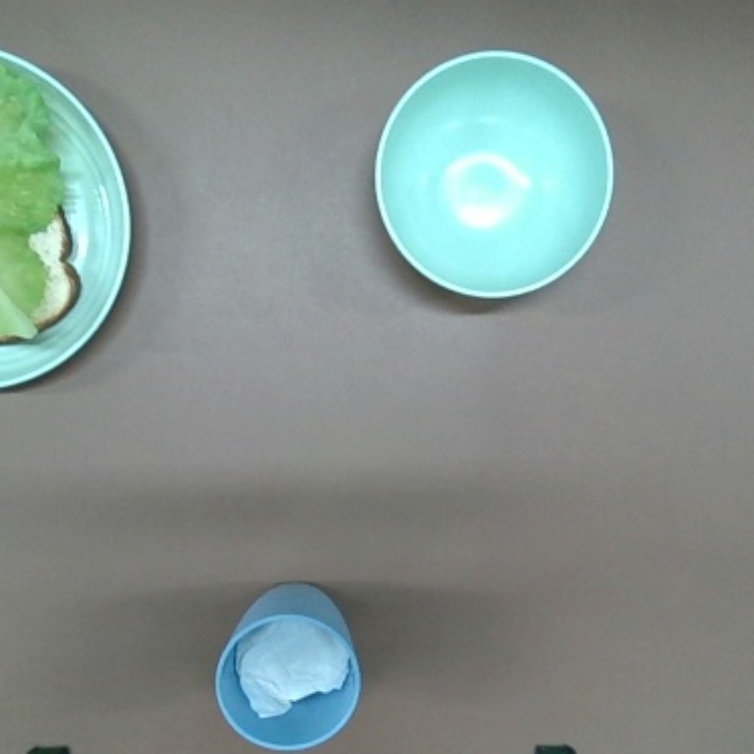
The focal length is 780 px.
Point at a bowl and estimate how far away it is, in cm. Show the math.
Position in the image: (494, 158)
Edges: (408, 261), (579, 90)
Size in the image = sqrt((579 - 408)^2 + (261 - 90)^2) = 242 px
Real size: about 13.4 cm
Distance = focal length * real size / size in the image = 780 * 13.4 / 242 = 43.2 cm
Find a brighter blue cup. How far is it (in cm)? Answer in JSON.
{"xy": [315, 716], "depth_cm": 46.1}
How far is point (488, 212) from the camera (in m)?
0.483
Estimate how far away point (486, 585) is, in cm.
53.0
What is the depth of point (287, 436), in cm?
51.0
